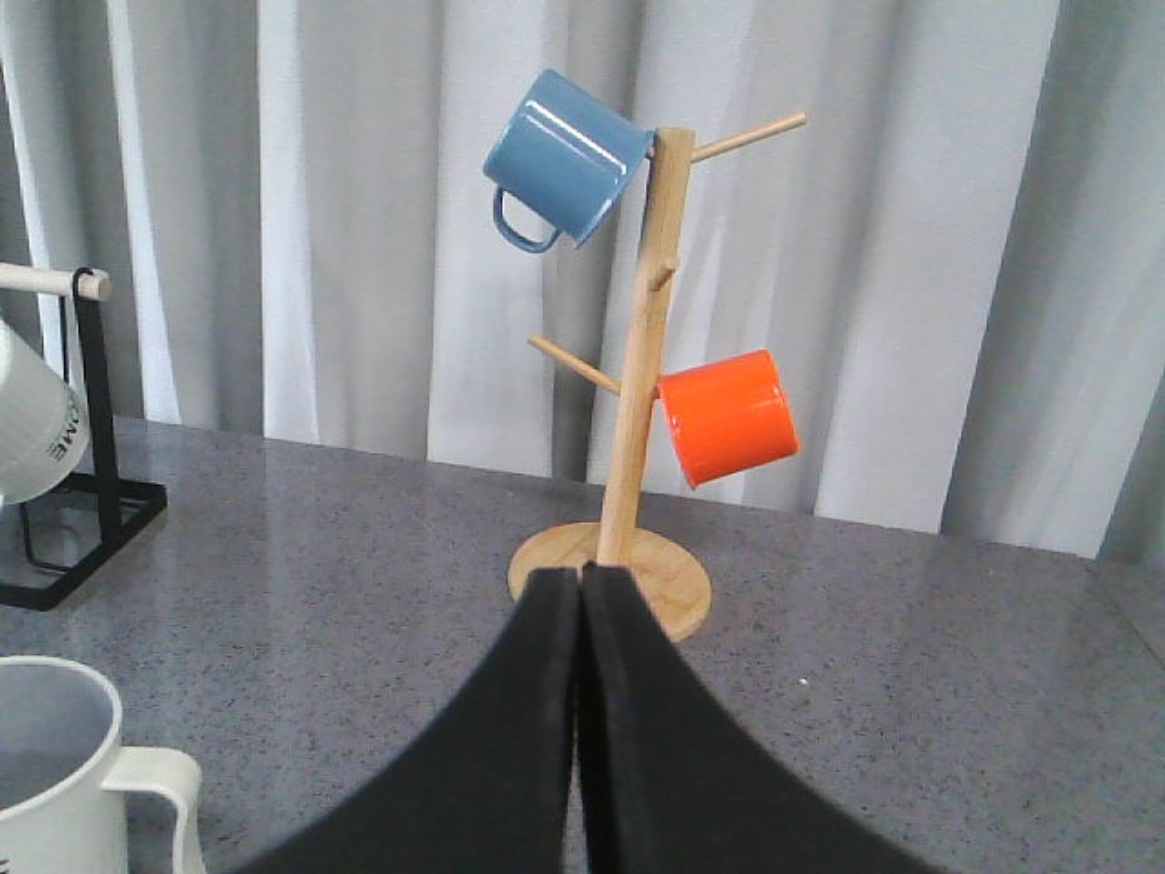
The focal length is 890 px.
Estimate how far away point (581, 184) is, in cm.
46.3
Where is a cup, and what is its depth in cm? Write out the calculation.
Position in the image: (568, 153)
Edge pixels: (501, 136), (610, 206)
Size in pixels = √((610 − 501)² + (206 − 136)²) = 130 px
Real size ≈ 6.7 cm
Distance from the camera = focal length × real size ÷ size in pixels = 890 × 6.7 ÷ 130 = 45.9 cm
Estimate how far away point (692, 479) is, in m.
0.525
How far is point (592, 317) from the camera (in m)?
0.701
